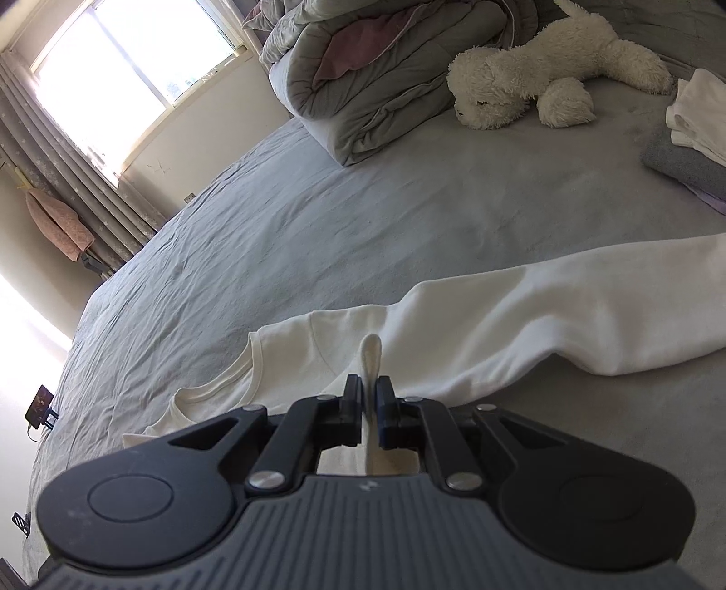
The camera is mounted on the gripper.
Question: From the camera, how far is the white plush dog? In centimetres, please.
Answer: 30.6

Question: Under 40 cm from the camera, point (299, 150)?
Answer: No

